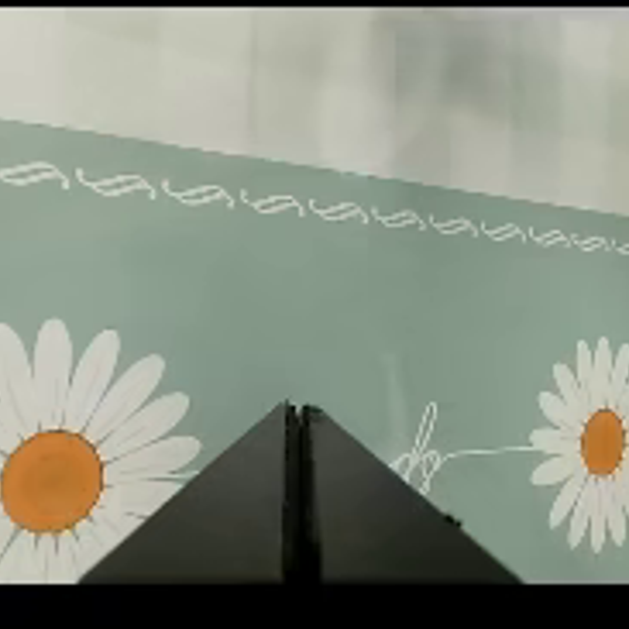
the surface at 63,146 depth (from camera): 31 centimeters.
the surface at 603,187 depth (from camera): 47 centimeters.
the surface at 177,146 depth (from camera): 33 centimeters.
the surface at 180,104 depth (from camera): 33 centimeters.
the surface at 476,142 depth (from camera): 42 centimeters.
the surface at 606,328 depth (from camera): 47 centimeters.
